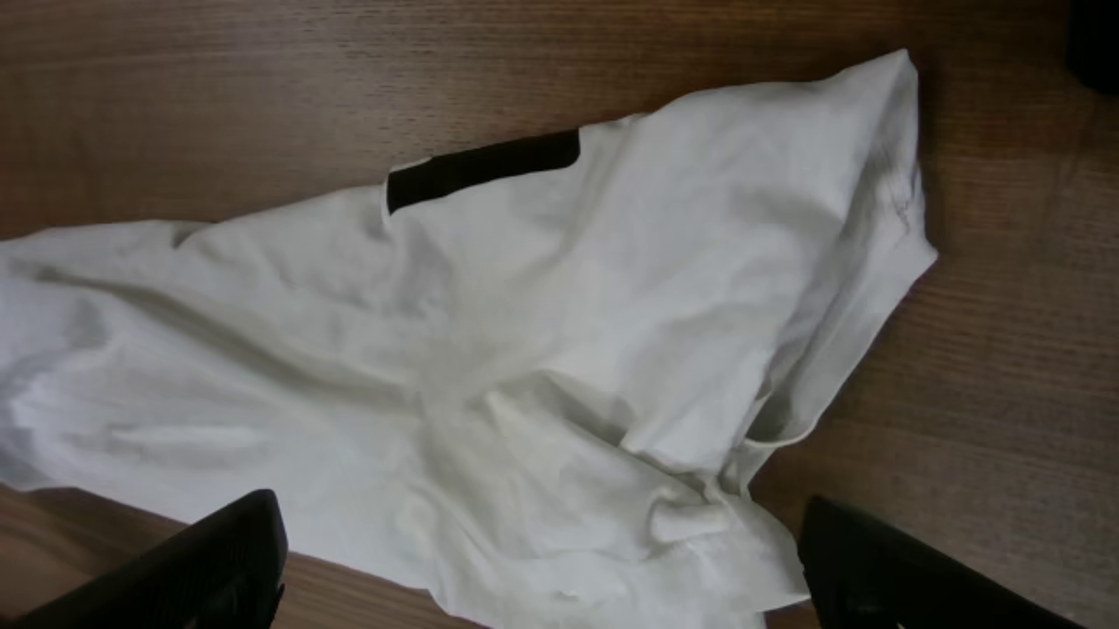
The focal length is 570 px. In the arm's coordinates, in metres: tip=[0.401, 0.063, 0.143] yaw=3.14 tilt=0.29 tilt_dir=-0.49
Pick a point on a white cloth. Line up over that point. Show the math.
White cloth: at (507, 369)
Going straight down, the gripper lands at: (643, 312)
Error right in the image ≈ -0.061 m
Error up in the image ≈ -0.036 m
Image right, in the arm's axes = (cos(yaw), sin(yaw)) = (cos(3.14), sin(3.14)) = (-1.000, 0.002)
Image up, in the arm's axes = (-sin(yaw), cos(yaw)) = (-0.002, -1.000)
Move = error right * image right + error up * image up = -0.061 * (-1.000, 0.002) + (-0.036) * (-0.002, -1.000) = (0.061, 0.036) m
New position = tip + move = (0.401, 0.063) + (0.061, 0.036) = (0.462, 0.099) m
Distance to move = sqrt(0.061^2 + 0.036^2) = 0.071 m
Lined up before moving (within 0.02 m)? 0.071 >= 0.02, so no
